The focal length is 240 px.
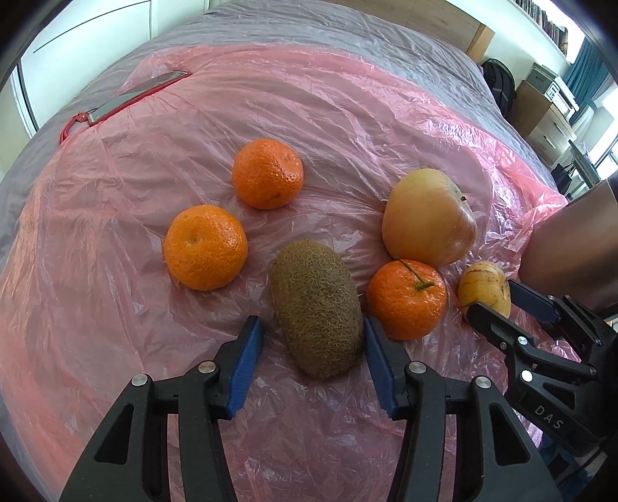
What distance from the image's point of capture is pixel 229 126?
15.9 cm

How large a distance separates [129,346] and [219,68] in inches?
12.28

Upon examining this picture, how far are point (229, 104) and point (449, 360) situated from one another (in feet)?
0.875

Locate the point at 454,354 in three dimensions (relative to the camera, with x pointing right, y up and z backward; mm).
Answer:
(97, -63, -129)

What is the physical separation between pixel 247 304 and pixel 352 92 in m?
0.232

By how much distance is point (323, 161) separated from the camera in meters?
0.163

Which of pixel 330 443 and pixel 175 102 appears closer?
pixel 330 443

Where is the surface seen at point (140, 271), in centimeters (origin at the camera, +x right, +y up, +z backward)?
(-9.4, -0.6, -10.7)

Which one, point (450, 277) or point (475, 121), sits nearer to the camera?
point (450, 277)

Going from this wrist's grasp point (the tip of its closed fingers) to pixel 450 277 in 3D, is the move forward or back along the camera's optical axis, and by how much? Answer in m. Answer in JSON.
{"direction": "forward", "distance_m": 0.022}

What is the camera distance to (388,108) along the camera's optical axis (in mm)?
197

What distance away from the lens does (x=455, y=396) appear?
61mm

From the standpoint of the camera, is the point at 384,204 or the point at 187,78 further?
the point at 187,78

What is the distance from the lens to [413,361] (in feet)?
0.257

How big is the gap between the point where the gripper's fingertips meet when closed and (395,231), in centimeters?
7.5

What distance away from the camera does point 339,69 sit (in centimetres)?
24.5

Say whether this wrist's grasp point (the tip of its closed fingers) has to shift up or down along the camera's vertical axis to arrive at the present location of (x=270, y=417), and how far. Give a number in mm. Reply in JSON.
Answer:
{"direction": "down", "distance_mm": 41}

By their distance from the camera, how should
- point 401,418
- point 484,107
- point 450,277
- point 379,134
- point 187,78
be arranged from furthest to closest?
point 484,107 → point 187,78 → point 379,134 → point 450,277 → point 401,418

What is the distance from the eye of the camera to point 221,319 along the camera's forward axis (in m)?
0.114

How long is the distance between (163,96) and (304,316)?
271 millimetres

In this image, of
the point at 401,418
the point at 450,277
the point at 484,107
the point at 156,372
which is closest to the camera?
the point at 401,418

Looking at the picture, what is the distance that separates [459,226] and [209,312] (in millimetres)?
152

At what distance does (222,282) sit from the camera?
114mm

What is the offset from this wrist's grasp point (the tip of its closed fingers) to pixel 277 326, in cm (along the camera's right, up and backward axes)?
(-1.7, 0.1, 1.1)

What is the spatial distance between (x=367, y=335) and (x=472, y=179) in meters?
0.187

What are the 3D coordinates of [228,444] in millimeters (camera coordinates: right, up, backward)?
(-38, -86, -82)

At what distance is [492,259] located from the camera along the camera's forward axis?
6.65 inches
